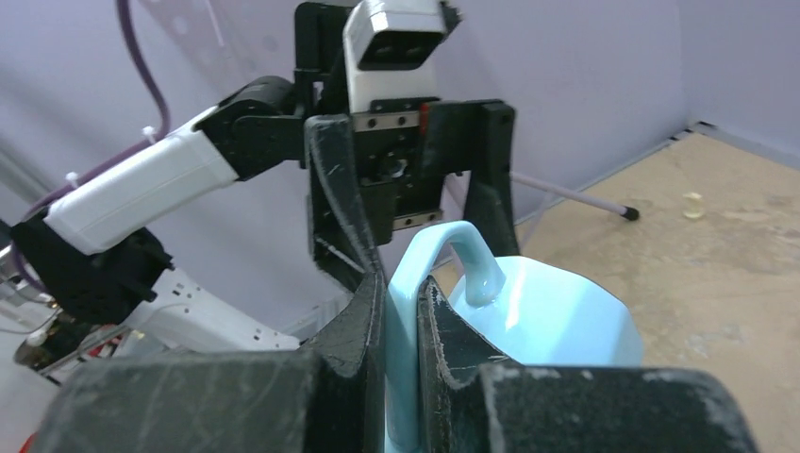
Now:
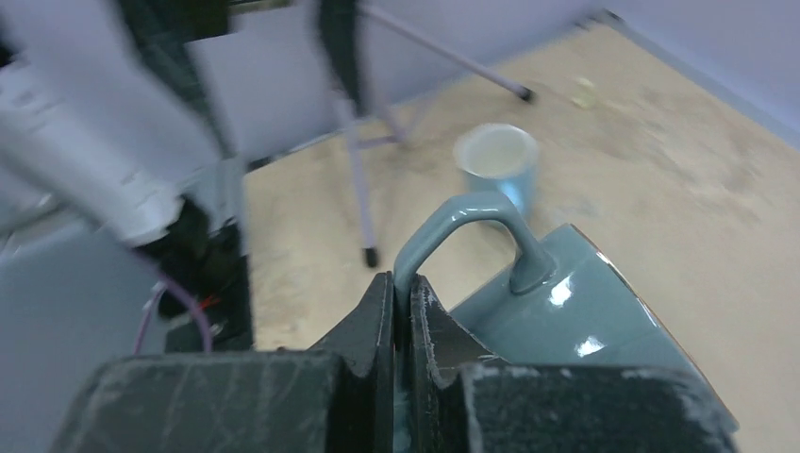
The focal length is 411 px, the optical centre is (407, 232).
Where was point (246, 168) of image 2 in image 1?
hidden
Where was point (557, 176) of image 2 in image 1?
[684, 297]
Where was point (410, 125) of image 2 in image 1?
hidden
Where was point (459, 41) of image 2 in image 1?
[550, 170]
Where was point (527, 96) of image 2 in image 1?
[631, 215]
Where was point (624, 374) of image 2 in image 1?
on the gripper
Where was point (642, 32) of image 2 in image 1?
[744, 136]
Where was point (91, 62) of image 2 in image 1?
[240, 230]
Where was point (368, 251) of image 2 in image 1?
hidden
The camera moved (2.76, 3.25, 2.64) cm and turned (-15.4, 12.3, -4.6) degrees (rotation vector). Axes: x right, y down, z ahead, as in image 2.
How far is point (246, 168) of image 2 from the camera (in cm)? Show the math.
Match in image 1: hidden, so can't triangulate
Depth by eye ≈ 76.6 cm
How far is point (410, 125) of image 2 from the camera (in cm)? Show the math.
Match in image 1: hidden, so can't triangulate
Depth by eye ≈ 69.9 cm
